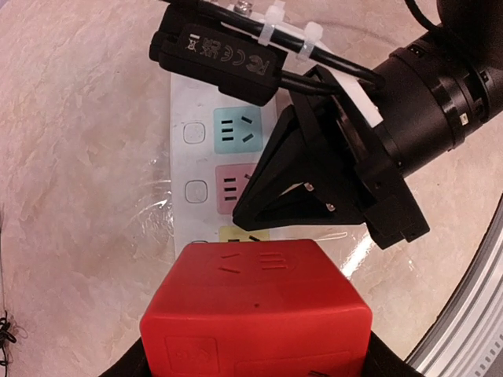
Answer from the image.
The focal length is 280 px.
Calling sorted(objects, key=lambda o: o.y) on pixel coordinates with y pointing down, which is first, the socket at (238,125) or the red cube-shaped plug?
The socket.
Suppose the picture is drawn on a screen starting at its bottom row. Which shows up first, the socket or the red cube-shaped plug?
The red cube-shaped plug.
